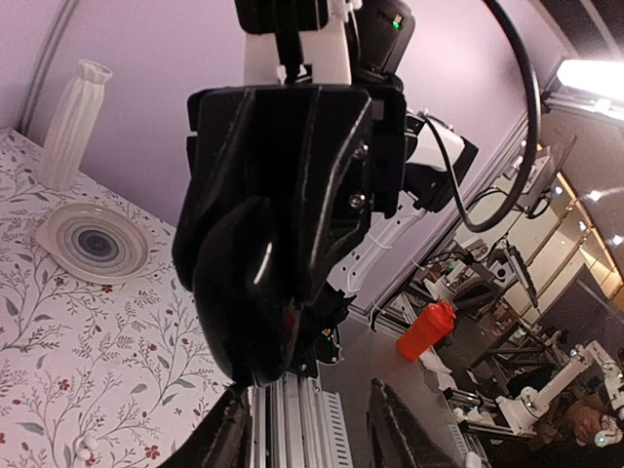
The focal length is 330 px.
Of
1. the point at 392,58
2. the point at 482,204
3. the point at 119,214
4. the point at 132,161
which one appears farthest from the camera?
the point at 482,204

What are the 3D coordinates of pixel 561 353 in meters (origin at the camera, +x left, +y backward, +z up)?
(-2.466, -2.452, -1.215)

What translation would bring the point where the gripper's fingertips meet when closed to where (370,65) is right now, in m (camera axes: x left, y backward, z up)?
(-0.039, -0.096, 0.154)

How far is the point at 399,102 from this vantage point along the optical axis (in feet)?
0.444

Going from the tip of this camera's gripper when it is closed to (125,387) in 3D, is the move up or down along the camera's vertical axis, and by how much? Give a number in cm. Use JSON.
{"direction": "down", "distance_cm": 13.7}

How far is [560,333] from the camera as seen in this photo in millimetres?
2604

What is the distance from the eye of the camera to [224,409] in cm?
7.6

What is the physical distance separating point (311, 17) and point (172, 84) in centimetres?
60.3

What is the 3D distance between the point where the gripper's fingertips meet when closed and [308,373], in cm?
48.7

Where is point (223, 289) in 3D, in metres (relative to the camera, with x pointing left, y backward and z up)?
(0.018, -0.069, -0.013)

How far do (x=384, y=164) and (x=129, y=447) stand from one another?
14.43 inches

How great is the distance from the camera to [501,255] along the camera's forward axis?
0.779 meters

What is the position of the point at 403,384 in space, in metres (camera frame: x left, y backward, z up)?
(-0.216, -0.688, -0.357)

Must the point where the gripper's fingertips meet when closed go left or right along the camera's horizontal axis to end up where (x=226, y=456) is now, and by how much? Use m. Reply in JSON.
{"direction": "left", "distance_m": 0.021}

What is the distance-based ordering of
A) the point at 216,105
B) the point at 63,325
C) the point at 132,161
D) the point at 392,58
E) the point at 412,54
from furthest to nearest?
the point at 132,161 → the point at 412,54 → the point at 63,325 → the point at 392,58 → the point at 216,105

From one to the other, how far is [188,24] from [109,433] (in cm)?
68.3

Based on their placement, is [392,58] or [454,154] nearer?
[392,58]

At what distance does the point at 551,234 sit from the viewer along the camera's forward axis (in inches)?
149.62

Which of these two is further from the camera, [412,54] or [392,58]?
[412,54]

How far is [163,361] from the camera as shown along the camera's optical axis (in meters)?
0.395

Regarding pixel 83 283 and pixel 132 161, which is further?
pixel 132 161

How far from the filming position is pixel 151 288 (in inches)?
19.37

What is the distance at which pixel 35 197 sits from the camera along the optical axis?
0.451 m

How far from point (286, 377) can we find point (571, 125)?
779mm

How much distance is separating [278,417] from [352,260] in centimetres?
26.9

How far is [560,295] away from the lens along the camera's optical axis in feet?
9.121

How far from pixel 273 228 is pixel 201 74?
631mm
